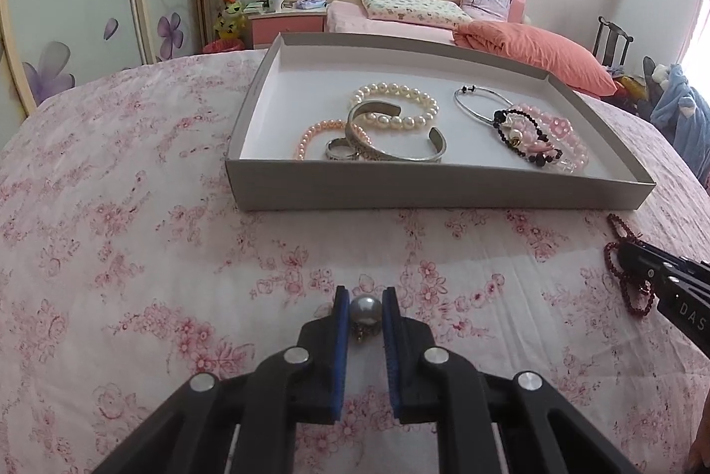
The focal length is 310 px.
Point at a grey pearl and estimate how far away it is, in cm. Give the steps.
Location: (365, 308)
Endpoints: (365, 294), (365, 326)
Size in the image = 326 - 294 = 32 px
Real size ≈ 1.3 cm
Depth = focal length * real size / size in the image = 310 * 1.3 / 32 = 12.6 cm
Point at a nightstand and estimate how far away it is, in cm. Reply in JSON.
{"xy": [265, 27], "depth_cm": 148.3}
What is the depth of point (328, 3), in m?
1.626
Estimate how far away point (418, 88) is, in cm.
26.1
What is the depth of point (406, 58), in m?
0.284
